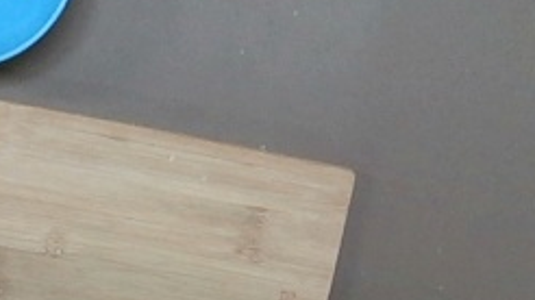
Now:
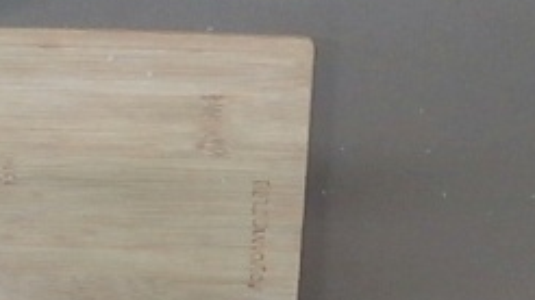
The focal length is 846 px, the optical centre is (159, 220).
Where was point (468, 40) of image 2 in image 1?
[489, 195]
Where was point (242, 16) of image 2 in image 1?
[294, 141]
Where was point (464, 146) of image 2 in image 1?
[473, 289]
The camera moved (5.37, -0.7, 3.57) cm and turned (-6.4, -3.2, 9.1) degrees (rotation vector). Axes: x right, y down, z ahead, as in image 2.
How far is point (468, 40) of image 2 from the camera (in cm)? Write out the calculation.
In image 1: (489, 195)
Lens distortion: small
Without the rotation = (489, 195) rotated by (6.4, 3.2, -9.1) degrees = (533, 40)
Parallax in x = 533 − 468 = 65 px
Pixels from centre = 533 − 159 = 374 px
Depth = (focal length × move right − pixels from centre × move ahead) / parallax = (846 × 5.37 − 374 × 3.57) / 65 = (4543.02 − 1335.18) / 65 = 3207.84 / 65 = 49.4 cm
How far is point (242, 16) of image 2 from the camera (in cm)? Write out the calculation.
In image 1: (294, 141)
Lens distortion: small
Without the rotation = (294, 141) rotated by (6.4, 3.2, -9.1) degrees = (323, 18)
Parallax in x = 323 − 242 = 81 px
Pixels from centre = 323 − 159 = 164 px
Depth = (focal length × move right − pixels from centre × move ahead) / parallax = (846 × 5.37 − 164 × 3.57) / 81 = (4543.02 − 585.48) / 81 = 3957.54 / 81 = 48.9 cm
